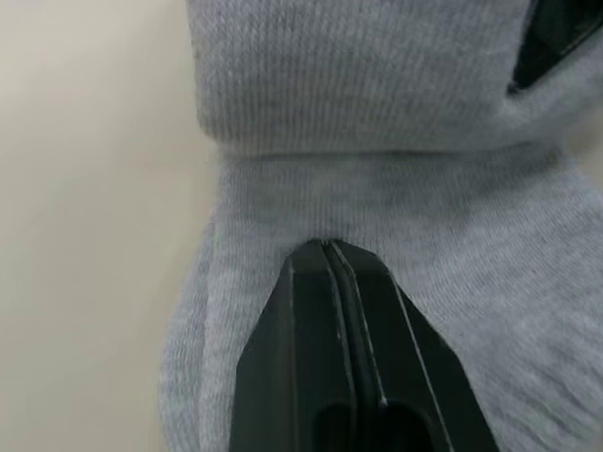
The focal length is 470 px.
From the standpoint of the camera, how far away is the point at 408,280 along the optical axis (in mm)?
94

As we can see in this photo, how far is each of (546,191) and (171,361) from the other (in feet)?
0.276

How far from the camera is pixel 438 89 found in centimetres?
7.7

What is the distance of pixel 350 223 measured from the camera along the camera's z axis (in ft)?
0.313

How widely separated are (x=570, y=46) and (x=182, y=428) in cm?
9.9

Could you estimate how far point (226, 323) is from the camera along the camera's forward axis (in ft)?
0.280

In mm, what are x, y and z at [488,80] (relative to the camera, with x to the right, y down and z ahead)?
(31, -24, 77)

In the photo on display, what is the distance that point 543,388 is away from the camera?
0.082m

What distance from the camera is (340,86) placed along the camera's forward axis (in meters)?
0.076

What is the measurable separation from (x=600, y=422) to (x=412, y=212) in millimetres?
47

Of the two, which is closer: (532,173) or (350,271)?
(350,271)

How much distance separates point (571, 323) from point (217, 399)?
65 mm

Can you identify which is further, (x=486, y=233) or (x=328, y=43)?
(x=486, y=233)

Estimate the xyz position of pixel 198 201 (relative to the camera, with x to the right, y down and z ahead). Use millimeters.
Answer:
(-24, -6, 107)

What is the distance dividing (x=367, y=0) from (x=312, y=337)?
0.161 feet

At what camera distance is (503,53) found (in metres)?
0.076

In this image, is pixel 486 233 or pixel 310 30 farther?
pixel 486 233

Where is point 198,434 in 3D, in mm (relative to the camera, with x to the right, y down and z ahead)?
(-18, 36, 80)

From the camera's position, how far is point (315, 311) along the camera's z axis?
2.66 inches

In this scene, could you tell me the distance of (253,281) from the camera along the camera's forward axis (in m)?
0.089
